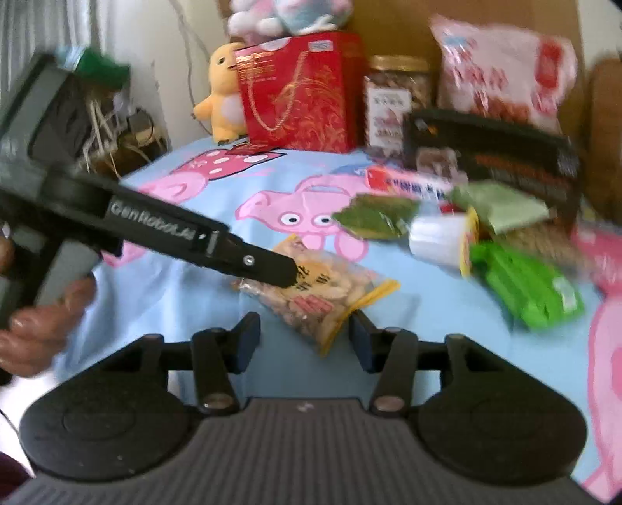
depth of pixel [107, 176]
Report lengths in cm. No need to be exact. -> ~59 cm
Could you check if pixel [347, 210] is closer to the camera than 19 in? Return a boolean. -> True
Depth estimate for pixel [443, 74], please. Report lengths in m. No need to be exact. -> ~0.33 m
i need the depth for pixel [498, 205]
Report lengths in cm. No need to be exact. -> ~17 cm
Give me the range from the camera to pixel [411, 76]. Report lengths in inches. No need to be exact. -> ~13 in
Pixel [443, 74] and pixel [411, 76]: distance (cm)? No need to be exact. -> ~6 cm
